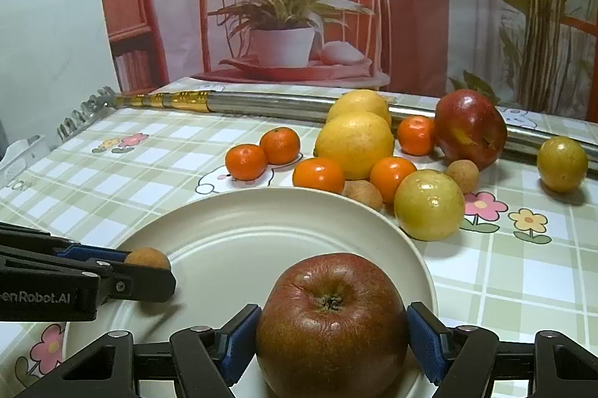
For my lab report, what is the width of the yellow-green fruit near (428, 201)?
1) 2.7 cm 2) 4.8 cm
2)

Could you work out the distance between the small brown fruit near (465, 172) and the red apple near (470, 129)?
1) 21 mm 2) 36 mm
2)

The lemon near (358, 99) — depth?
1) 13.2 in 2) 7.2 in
1)

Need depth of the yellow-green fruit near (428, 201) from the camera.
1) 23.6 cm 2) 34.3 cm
1)

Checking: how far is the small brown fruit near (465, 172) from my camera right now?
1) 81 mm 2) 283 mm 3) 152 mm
2)

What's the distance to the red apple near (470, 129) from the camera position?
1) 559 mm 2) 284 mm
2)

